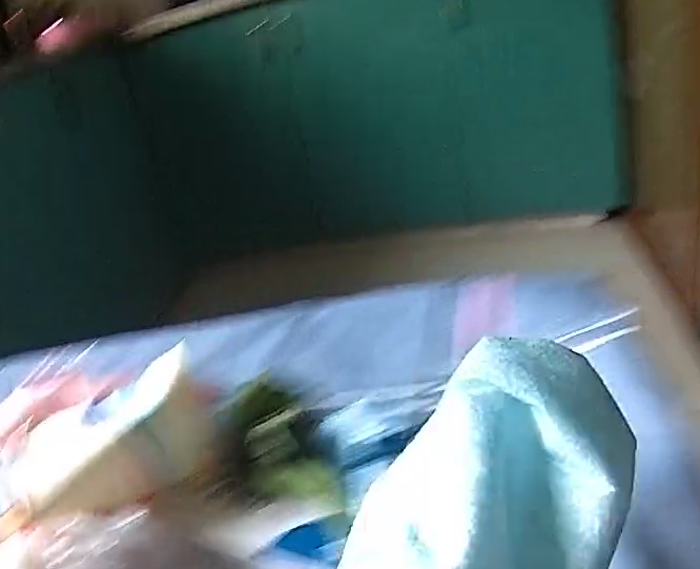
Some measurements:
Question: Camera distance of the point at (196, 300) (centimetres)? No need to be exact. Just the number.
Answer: 180

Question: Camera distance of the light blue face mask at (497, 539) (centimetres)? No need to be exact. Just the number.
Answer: 9

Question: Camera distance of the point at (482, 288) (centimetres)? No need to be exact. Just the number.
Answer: 39

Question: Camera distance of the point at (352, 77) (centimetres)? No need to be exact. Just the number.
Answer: 163

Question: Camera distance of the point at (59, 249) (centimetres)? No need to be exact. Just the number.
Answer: 132

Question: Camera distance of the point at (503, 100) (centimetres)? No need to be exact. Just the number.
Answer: 161

